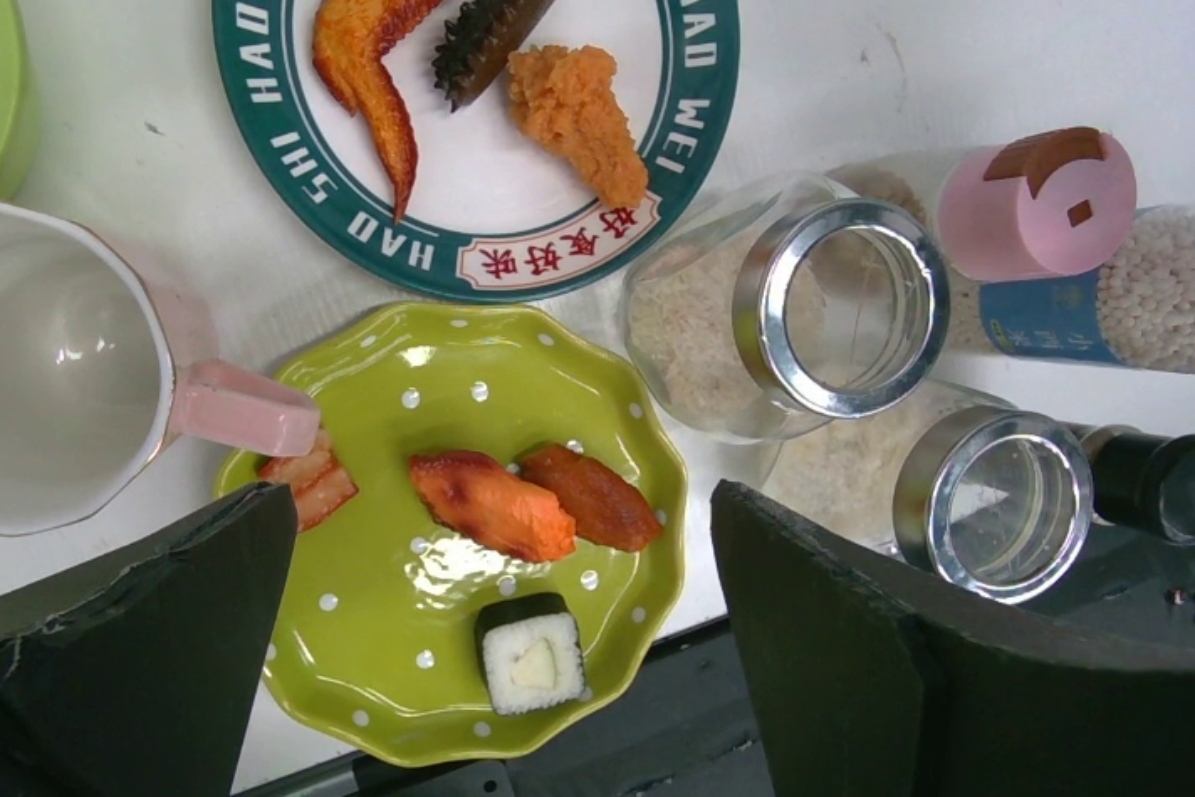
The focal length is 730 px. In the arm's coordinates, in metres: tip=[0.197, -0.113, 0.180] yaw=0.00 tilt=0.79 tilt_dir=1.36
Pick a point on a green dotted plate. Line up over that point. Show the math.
Green dotted plate: pixel (445, 376)
Going straight down, the gripper lands at: (427, 414)
Error right in the picture ≈ 0.008 m
Error up in the picture ≈ 0.015 m
Picture right, in the arm's axes = (cos(yaw), sin(yaw)) = (cos(0.00), sin(0.00)) = (1.000, 0.000)
Picture up, in the arm's axes = (-sin(yaw), cos(yaw)) = (0.000, 1.000)
Move = error right × picture right + error up × picture up = 0.008 × (1.000, 0.000) + 0.015 × (0.000, 1.000) = (0.008, 0.015) m
Target = tip + move = (0.197, -0.113) + (0.008, 0.015) = (0.205, -0.098) m
Distance to move = √(0.008² + 0.015²) = 0.017 m
Lined up already (within 0.02 m)? 0.017 < 0.02, so yes
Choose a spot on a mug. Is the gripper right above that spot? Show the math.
Mug: pixel (5, 364)
Going straight down, the gripper lands at: (427, 414)
Error right in the picture ≈ -0.143 m
Error up in the picture ≈ 0.023 m
Picture right, in the arm's axes = (cos(yaw), sin(yaw)) = (cos(0.00), sin(0.00)) = (1.000, 0.000)
Picture up, in the arm's axes = (-sin(yaw), cos(yaw)) = (0.000, 1.000)
Move = error right × picture right + error up × picture up = -0.143 × (1.000, 0.000) + 0.023 × (0.000, 1.000) = (-0.143, 0.023) m
Target = tip + move = (0.197, -0.113) + (-0.143, 0.023) = (0.054, -0.090) m
Distance to move = √((-0.143)² + 0.023²) = 0.145 m
Lined up (within 0.02 m)? 0.145 ≥ 0.02, so no
